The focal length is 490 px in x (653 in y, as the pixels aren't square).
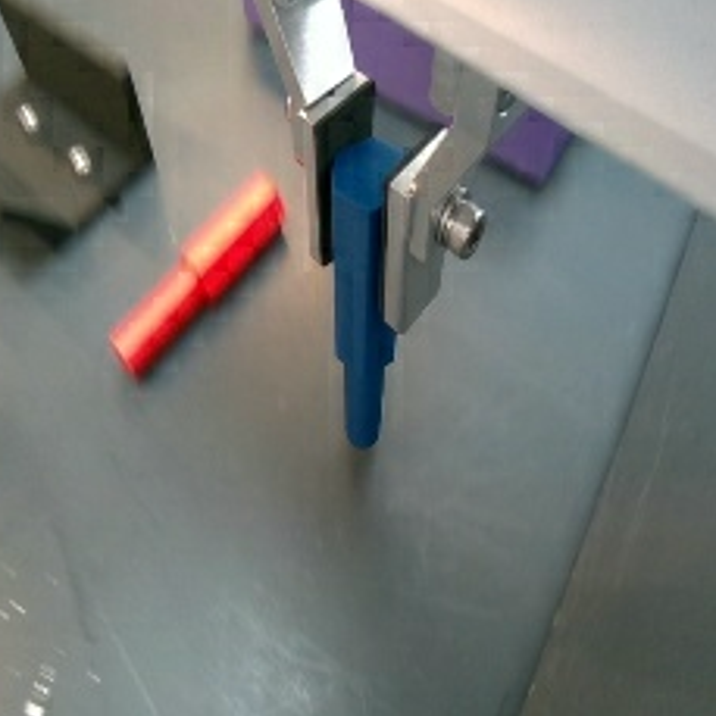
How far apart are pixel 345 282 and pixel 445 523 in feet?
0.307

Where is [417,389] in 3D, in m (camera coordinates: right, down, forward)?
(0.027, 0.011, 0.227)

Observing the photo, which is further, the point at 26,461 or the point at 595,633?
the point at 26,461

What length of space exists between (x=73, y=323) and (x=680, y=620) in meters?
0.267

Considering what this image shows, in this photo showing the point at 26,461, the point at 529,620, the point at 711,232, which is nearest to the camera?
the point at 529,620

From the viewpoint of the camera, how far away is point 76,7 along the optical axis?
36.8cm

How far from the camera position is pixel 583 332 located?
245 millimetres

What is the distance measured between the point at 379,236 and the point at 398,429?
0.324 ft

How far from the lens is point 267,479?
0.206 metres

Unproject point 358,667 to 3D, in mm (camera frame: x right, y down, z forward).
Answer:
(0, 85, 175)

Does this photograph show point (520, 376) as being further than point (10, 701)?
Yes

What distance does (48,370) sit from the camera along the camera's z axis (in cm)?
22.6

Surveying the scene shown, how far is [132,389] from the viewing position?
0.223m

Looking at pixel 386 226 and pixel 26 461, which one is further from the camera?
pixel 26 461

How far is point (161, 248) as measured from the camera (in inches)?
10.33

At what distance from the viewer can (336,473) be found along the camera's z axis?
0.208 metres

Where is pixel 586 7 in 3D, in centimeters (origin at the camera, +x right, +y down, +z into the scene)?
(2.9, -3.3, 6.3)

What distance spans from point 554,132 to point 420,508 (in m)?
0.169

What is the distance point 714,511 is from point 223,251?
21.2 centimetres

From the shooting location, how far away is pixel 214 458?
209 mm

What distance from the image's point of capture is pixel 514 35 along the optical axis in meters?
0.070

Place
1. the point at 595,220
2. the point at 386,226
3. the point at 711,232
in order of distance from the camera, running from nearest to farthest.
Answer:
the point at 386,226, the point at 711,232, the point at 595,220

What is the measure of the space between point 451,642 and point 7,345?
0.229 metres
